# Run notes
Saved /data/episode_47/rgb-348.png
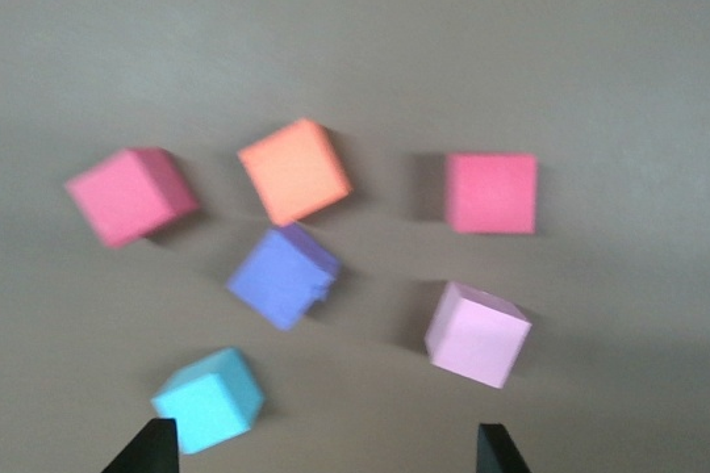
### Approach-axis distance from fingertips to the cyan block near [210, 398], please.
~10.2 inches

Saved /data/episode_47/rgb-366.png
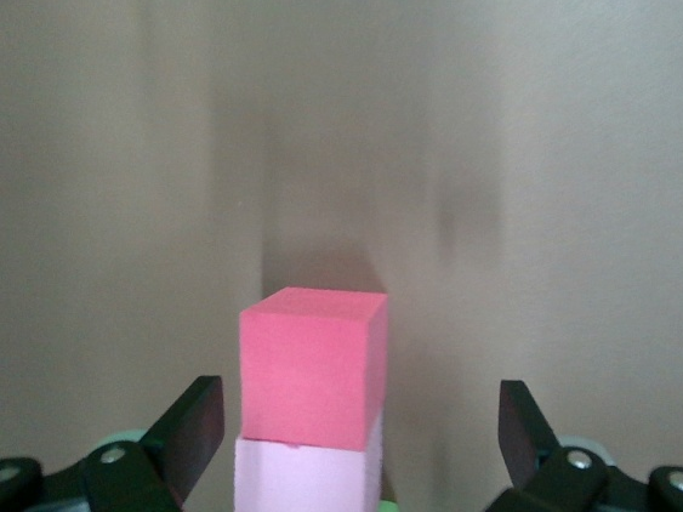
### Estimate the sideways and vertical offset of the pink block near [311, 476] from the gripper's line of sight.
left: 1.0 inches, down: 2.2 inches

